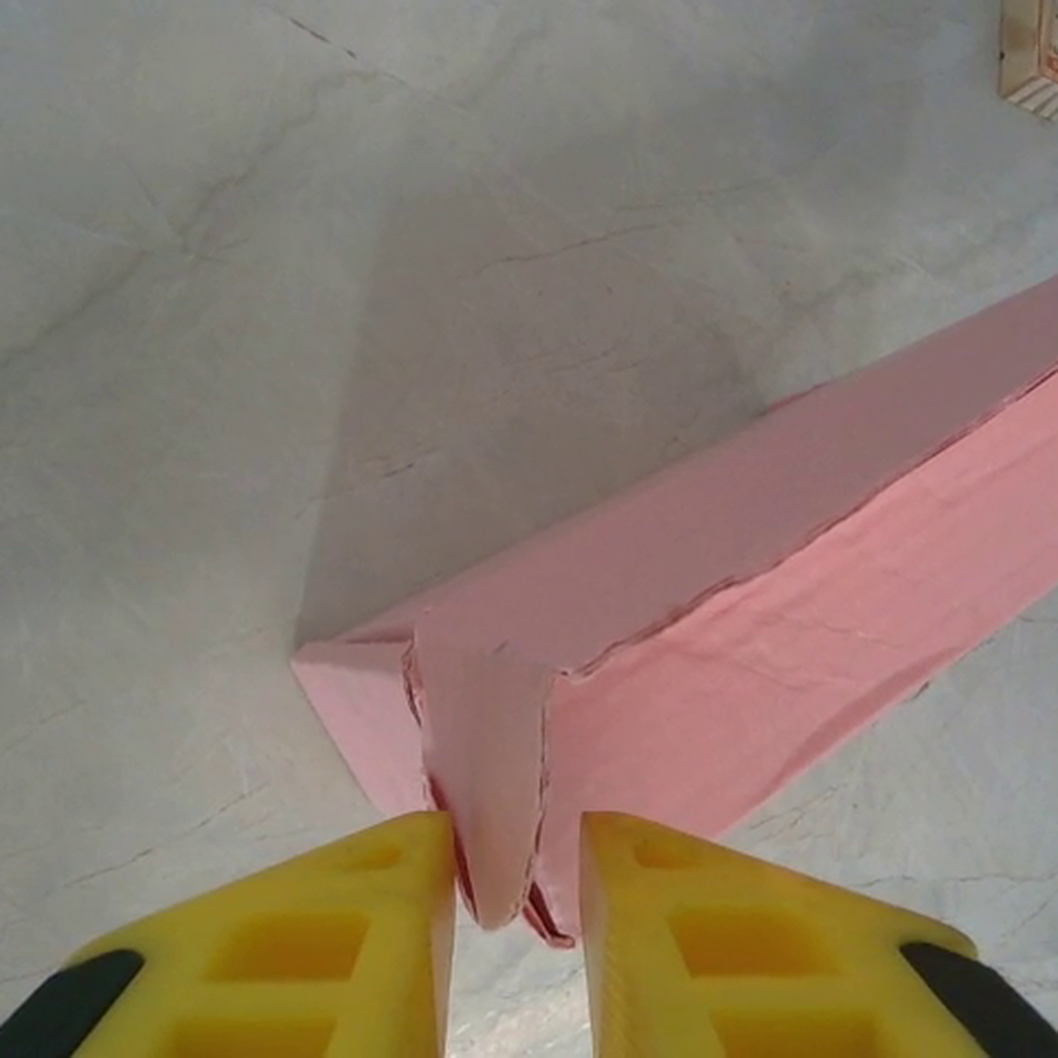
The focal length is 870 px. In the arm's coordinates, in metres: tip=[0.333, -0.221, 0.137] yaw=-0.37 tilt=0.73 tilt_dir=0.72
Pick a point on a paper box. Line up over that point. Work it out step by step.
Paper box: at (854, 563)
Where the gripper would land: (319, 770)
Error right in the image ~ 0.060 m
Error up in the image ~ 0.036 m
Image right, in the arm's axes = (cos(yaw), sin(yaw)) = (cos(-0.37), sin(-0.37)) = (0.932, -0.362)
Image up, in the arm's axes = (-sin(yaw), cos(yaw)) = (0.362, 0.932)
Move = error right * image right + error up * image up = 0.060 * (0.932, -0.362) + 0.036 * (0.362, 0.932) = (0.069, 0.012) m
Goal = tip + move = (0.333, -0.221) + (0.069, 0.012) = (0.402, -0.209) m
Distance to move = sqrt(0.069**2 + 0.012**2) = 0.070 m
Lined up already (within 0.02 m)? 0.070 >= 0.02, so no
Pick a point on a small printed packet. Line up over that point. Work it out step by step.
Small printed packet: at (1048, 49)
Where the gripper would land: (319, 770)
Error right in the image ~ 0.242 m
Error up in the image ~ 0.239 m
Image right, in the arm's axes = (cos(yaw), sin(yaw)) = (cos(-0.37), sin(-0.37)) = (0.932, -0.362)
Image up, in the arm's axes = (-sin(yaw), cos(yaw)) = (0.362, 0.932)
Move = error right * image right + error up * image up = 0.242 * (0.932, -0.362) + 0.239 * (0.362, 0.932) = (0.312, 0.135) m
Goal = tip + move = (0.333, -0.221) + (0.312, 0.135) = (0.645, -0.086) m
Distance to move = sqrt(0.312**2 + 0.135**2) = 0.340 m
Lined up already (within 0.02 m)? 0.340 >= 0.02, so no
